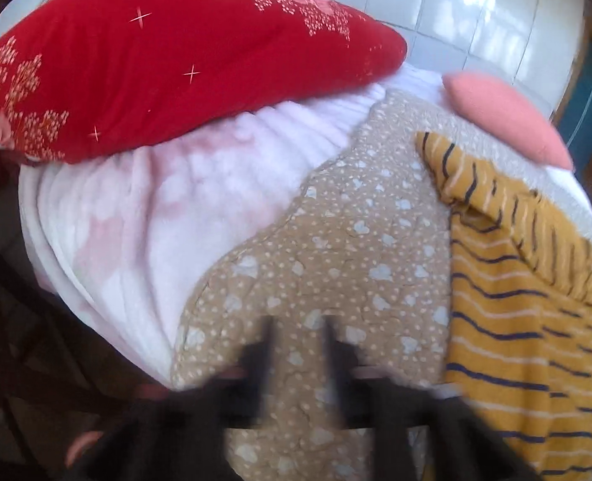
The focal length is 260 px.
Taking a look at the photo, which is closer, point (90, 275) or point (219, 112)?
point (90, 275)

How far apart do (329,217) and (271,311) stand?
9.2 centimetres

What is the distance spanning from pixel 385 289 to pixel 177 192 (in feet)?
0.616

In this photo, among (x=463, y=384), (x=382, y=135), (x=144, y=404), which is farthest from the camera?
(x=382, y=135)

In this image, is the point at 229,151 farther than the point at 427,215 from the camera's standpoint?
Yes

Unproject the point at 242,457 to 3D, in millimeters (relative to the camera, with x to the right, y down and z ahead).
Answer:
(-31, 121, 104)

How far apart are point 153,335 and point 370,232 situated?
0.175 metres

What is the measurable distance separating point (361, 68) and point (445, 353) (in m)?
0.445

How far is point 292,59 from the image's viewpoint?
273 mm

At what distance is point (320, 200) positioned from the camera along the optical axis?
21.5 cm

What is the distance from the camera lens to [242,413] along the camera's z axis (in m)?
0.071

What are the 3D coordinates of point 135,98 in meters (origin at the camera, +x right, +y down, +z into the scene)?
(-0.165, -0.150, 0.199)

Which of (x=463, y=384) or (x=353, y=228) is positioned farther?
(x=353, y=228)

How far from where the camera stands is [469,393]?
4.28 inches

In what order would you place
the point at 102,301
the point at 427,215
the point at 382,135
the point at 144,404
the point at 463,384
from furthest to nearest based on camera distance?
the point at 382,135, the point at 427,215, the point at 102,301, the point at 463,384, the point at 144,404

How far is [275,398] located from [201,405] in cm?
6.7

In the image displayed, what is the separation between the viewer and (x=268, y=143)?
27.6 centimetres

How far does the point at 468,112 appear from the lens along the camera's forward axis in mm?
446

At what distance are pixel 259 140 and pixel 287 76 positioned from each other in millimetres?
108

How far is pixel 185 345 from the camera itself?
0.130 m

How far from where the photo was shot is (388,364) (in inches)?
5.08

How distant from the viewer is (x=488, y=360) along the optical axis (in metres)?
0.125

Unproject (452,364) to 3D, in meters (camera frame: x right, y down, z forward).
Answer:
(0.095, 0.074, 0.122)
